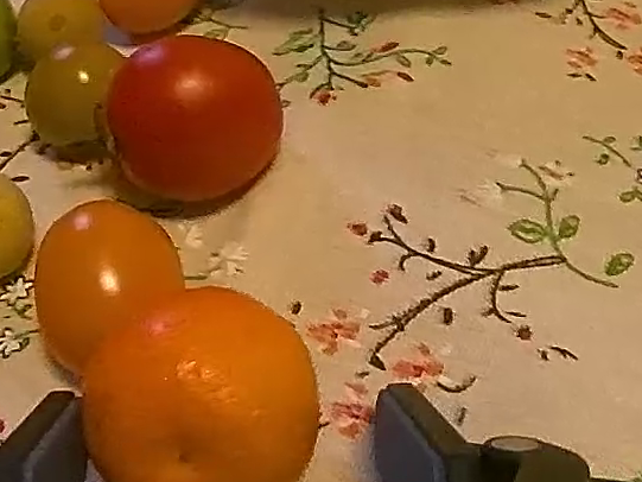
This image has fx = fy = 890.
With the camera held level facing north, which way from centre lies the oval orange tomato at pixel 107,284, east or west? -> West.
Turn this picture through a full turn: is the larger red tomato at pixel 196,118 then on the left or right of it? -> Left.
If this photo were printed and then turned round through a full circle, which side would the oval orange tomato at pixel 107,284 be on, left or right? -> Left.
